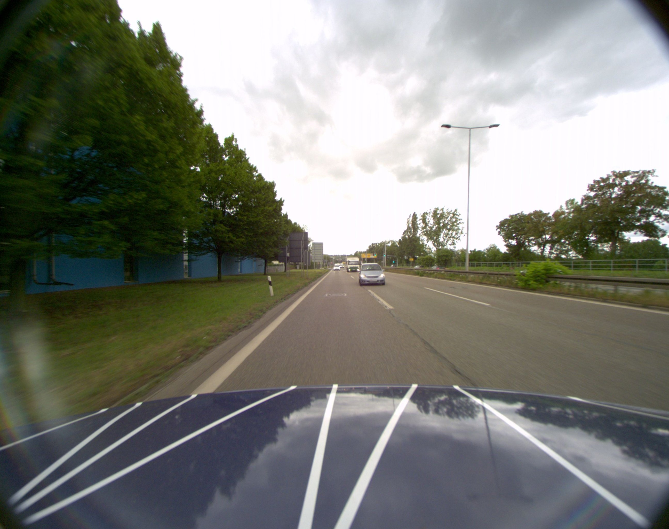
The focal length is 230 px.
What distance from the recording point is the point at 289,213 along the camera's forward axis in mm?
34237

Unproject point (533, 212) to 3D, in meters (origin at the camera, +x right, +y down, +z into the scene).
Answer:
(32.02, -8.80, 38.01)

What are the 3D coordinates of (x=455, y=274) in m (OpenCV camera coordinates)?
(9.77, 0.62, 19.16)

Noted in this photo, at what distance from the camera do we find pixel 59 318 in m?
7.11

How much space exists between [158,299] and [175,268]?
12607 mm

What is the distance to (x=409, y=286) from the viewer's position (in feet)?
50.5

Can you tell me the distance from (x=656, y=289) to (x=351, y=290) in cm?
1126

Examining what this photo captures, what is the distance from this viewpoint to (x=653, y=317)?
6219 millimetres

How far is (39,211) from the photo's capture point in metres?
4.96

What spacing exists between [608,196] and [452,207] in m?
48.2

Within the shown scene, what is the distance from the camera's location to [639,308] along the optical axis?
6.95m

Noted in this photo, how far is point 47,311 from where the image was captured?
802 centimetres

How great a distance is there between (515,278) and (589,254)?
3222cm

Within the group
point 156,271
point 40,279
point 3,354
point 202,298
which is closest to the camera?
point 3,354

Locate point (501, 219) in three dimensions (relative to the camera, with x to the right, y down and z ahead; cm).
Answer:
(3194, -909, 4520)

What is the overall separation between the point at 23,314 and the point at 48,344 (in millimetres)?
4513

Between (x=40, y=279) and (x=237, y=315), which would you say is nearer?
(x=237, y=315)

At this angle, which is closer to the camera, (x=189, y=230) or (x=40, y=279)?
(x=189, y=230)

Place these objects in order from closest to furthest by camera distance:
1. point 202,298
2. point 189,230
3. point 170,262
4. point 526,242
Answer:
point 189,230 < point 202,298 < point 170,262 < point 526,242

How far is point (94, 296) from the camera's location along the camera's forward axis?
11.7 meters

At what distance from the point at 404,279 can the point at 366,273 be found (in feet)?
19.7

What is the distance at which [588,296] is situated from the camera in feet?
28.3
